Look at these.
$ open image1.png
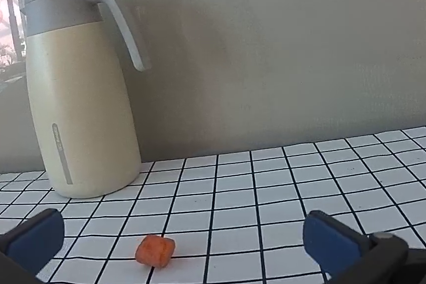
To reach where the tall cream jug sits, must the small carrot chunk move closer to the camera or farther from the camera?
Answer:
farther
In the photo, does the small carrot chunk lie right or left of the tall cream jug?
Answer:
right
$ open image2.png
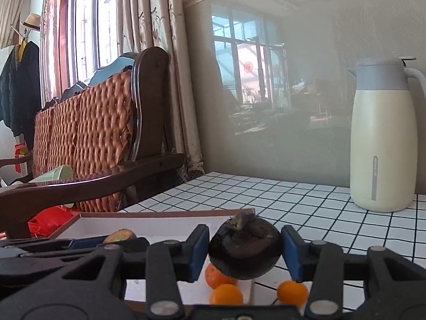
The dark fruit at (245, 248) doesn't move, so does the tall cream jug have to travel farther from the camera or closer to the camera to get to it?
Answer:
closer
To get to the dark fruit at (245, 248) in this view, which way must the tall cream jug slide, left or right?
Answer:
left
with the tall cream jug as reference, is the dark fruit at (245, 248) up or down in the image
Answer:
down
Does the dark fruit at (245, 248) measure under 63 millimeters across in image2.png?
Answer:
Yes.
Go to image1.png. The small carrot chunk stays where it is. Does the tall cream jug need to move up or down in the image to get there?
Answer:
down
